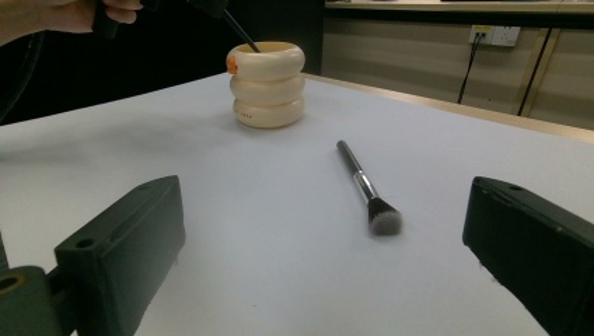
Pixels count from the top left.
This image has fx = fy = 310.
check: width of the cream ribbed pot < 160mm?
Yes.

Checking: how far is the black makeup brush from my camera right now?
Approx. 281mm.

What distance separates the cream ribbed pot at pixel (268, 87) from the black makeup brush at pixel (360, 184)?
Approx. 180mm.

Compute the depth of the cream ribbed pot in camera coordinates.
Approx. 381mm.

